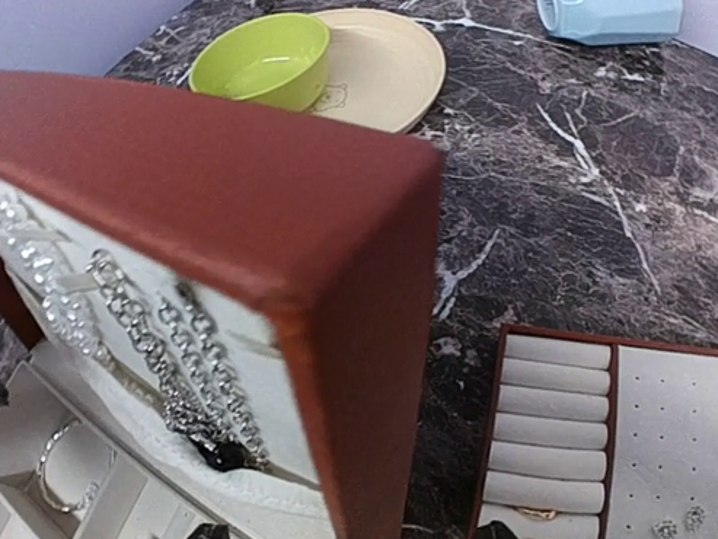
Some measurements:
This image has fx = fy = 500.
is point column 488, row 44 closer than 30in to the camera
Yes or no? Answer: yes
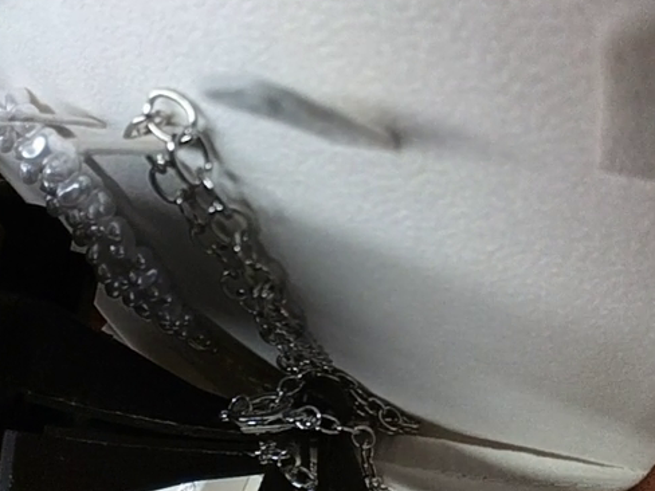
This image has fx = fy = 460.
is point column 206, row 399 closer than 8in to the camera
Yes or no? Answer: yes
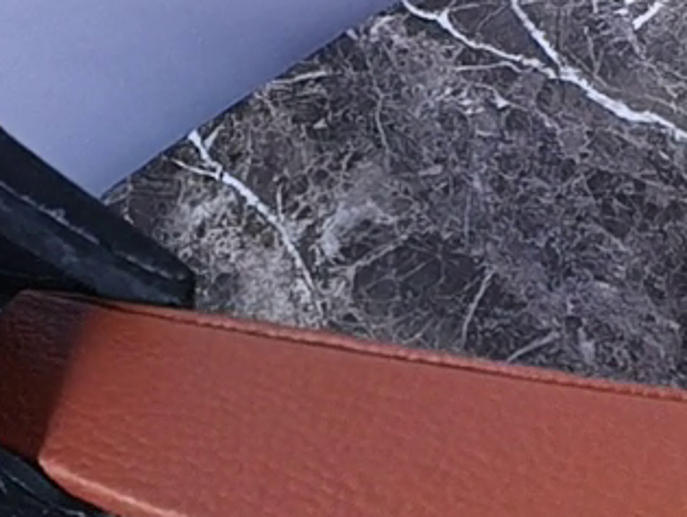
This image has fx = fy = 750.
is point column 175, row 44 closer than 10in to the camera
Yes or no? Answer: no
